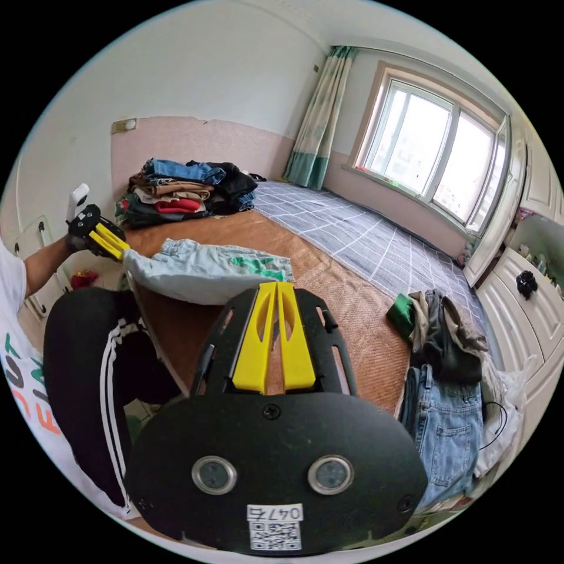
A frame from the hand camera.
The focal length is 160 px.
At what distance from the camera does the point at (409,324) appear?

approx. 0.51 m

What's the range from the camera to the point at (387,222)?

approx. 1.74 m

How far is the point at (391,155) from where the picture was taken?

approx. 1.64 m

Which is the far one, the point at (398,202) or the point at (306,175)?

the point at (306,175)

